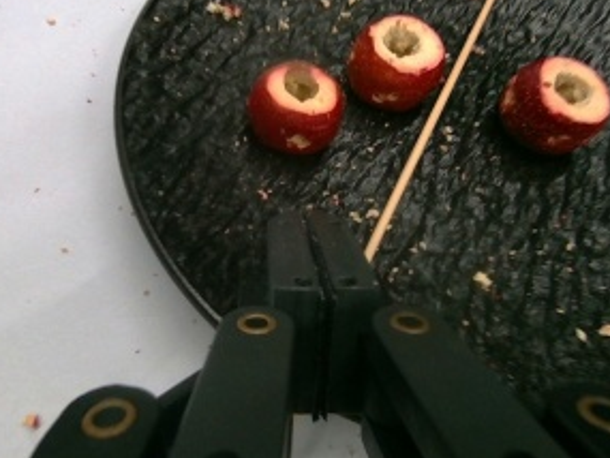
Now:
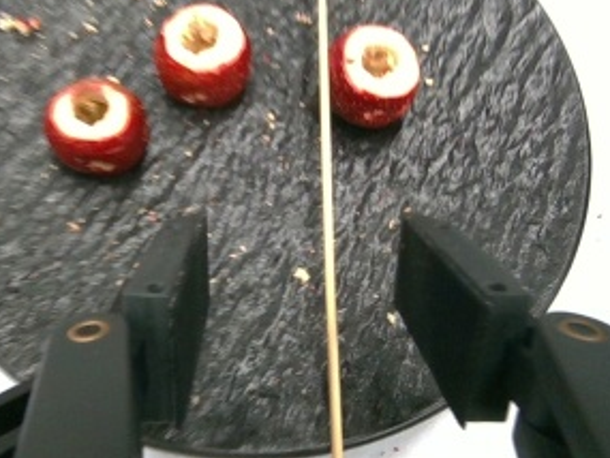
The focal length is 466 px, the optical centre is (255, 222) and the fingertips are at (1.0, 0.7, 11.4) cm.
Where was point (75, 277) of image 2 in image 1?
[264, 242]
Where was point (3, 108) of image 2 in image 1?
[204, 78]
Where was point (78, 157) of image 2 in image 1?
[284, 128]
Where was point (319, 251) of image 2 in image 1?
[497, 260]
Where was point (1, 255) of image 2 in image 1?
[197, 207]
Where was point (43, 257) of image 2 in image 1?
[235, 217]
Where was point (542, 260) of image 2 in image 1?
out of view
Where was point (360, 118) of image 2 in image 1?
[543, 142]
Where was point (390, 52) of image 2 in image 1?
[580, 84]
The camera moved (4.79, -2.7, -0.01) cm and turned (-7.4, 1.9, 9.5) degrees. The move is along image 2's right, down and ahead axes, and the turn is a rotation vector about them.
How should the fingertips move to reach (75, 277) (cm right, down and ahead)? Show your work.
Same point in image 1: (264, 242)
Lens distortion: small
Without the rotation = (264, 242) rotated by (7.4, -1.9, -9.5) degrees = (247, 181)
Parallax in x = 247 - 75 = 172 px
Pixels from centre = 247 - 255 = -8 px
Depth = (focal length * move right - pixels from centre * move ahead) / parallax = (466 * 4.79 - (-8) * (-0.01)) / 172 = (2232.14 - 0.08) / 172 = 2232.06 / 172 = 13.0 cm
Right of the camera = (x - centre x) * depth / focal length = (75 - 255) * 13.0 / 466 = -5.0 cm
Down from the camera = (y - centre y) * depth / focal length = (277 - 222) * 13.0 / 466 = 1.5 cm
From the fingertips = (right, down, depth) - fingertips = (-5.0, 1.5, 13.0) - (1.0, 0.7, 11.4) = (-6.0, 0.8, 1.6) cm
Between the fingers? no
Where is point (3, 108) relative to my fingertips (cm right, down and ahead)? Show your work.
Same point in image 1: (204, 78)
Lens distortion: small
Without the rotation = (204, 78) rotated by (7.4, -1.9, -9.5) degrees = (156, 21)
Parallax in x = 156 - 3 = 153 px
Pixels from centre = 156 - 255 = -99 px
Depth = (focal length * move right - pixels from centre * move ahead) / parallax = (466 * 4.79 - (-99) * (-0.01)) / 153 = (2232.14 - 0.99) / 153 = 2231.15 / 153 = 14.6 cm
Right of the camera = (x - centre x) * depth / focal length = (3 - 255) * 14.6 / 466 = -7.9 cm
Down from the camera = (y - centre y) * depth / focal length = (108 - 222) * 14.6 / 466 = -3.6 cm
From the fingertips = (right, down, depth) - fingertips = (-7.9, -3.6, 14.6) - (1.0, 0.7, 11.4) = (-8.9, -4.3, 3.2) cm
Between the fingers? no
